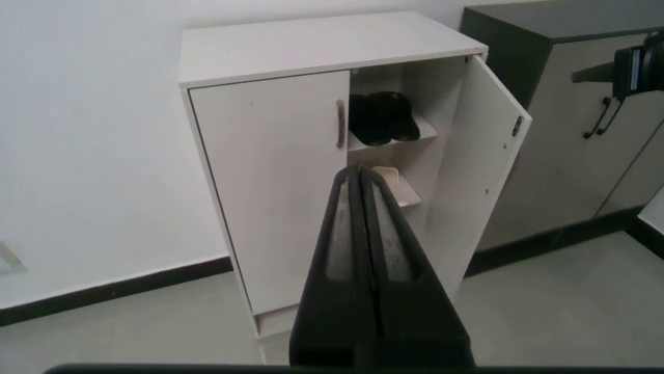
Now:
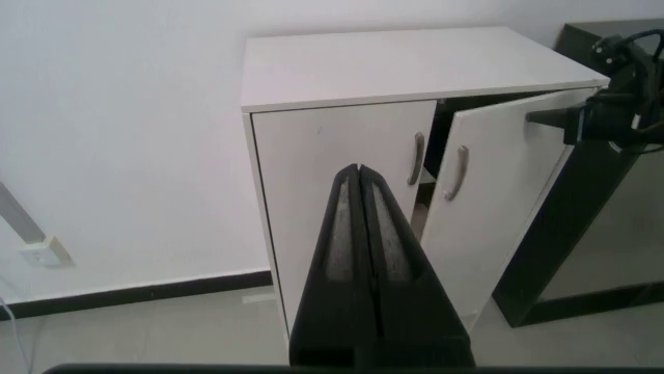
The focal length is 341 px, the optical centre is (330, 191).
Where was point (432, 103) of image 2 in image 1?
[346, 72]
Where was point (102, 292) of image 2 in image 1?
[59, 296]
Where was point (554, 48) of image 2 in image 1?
[456, 27]
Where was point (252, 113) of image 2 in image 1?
[190, 89]
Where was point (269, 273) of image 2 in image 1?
[228, 259]
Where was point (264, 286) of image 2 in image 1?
[224, 272]
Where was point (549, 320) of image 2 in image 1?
[485, 270]
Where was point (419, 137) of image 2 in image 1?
[340, 104]
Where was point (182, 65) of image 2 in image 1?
[122, 59]
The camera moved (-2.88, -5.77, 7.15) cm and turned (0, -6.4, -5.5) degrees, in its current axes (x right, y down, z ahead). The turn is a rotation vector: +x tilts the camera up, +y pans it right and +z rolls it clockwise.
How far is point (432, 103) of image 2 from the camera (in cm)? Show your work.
Match in image 1: (346, 72)
Lens distortion: small
With the camera's turn undone = (346, 72) rotated by (0, 6.4, 5.5) degrees = (396, 74)
Parallax in x = 396 − 432 = -36 px
Pixels from centre = 396 − 330 = 66 px
Depth = (focal length × move right − pixels from centre × move ahead) ÷ parallax = (341 × (-2.88) − 66 × 7.15) ÷ (-36) = (-982.08 − 471.9) ÷ (-36) = -1453.98 ÷ (-36) = 40.4 cm
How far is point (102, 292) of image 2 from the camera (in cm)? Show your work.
Match in image 1: (59, 296)
Lens distortion: small
With the camera's turn undone = (59, 296) rotated by (0, 6.4, 5.5) degrees = (108, 265)
Parallax in y = 265 − 292 = -27 px
Pixels from centre = 265 − 191 = 74 px
Depth = (focal length × move down − pixels from centre × move ahead) ÷ parallax = (341 × (-5.77) − 74 × 7.15) ÷ (-27) = (-1967.57 − 529.1) ÷ (-27) = -2496.67 ÷ (-27) = 92.5 cm
